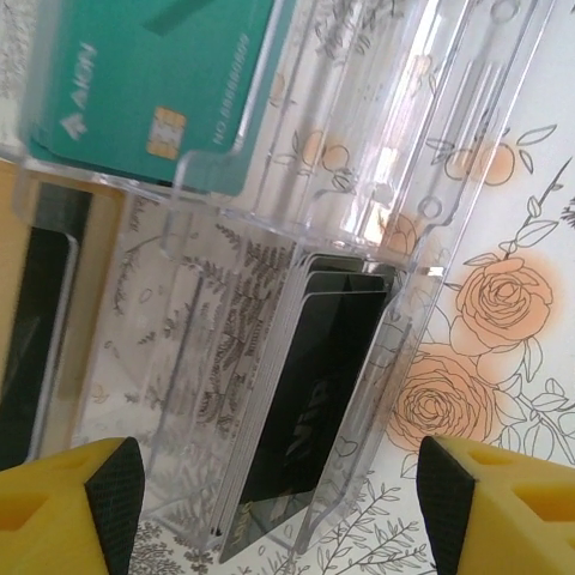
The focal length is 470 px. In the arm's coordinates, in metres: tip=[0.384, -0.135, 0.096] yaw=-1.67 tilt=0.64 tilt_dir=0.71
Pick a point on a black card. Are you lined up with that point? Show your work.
Black card: at (314, 383)
Spot straight below the gripper: (385, 379)
Offset right in the picture ≈ -0.010 m
Offset up in the picture ≈ 0.006 m
Picture right, in the arm's axes = (cos(yaw), sin(yaw)) = (cos(-1.67), sin(-1.67)) = (-0.099, -0.995)
Picture up, in the arm's axes = (-sin(yaw), cos(yaw)) = (0.995, -0.099)
Move = offset right · picture right + offset up · picture up = -0.010 · (-0.099, -0.995) + 0.006 · (0.995, -0.099) = (0.007, 0.009) m
Target = tip + move = (0.384, -0.135) + (0.007, 0.009) = (0.391, -0.126) m
Length of the move = √(0.007² + 0.009²) = 0.011 m
Lined up (within 0.02 m)? 0.011 < 0.02, so yes
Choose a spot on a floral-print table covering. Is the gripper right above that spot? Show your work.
Floral-print table covering: at (554, 300)
Spot straight below the gripper: (385, 379)
Offset right in the picture ≈ 0.051 m
Offset up in the picture ≈ 0.028 m
Picture right, in the arm's axes = (cos(yaw), sin(yaw)) = (cos(-1.67), sin(-1.67)) = (-0.099, -0.995)
Picture up, in the arm's axes = (-sin(yaw), cos(yaw)) = (0.995, -0.099)
Move = offset right · picture right + offset up · picture up = 0.051 · (-0.099, -0.995) + 0.028 · (0.995, -0.099) = (0.023, -0.054) m
Target = tip + move = (0.384, -0.135) + (0.023, -0.054) = (0.407, -0.189) m
Length of the move = √(0.023² + (-0.054)²) = 0.059 m
Lined up (within 0.02 m)? 0.059 ≥ 0.02, so no
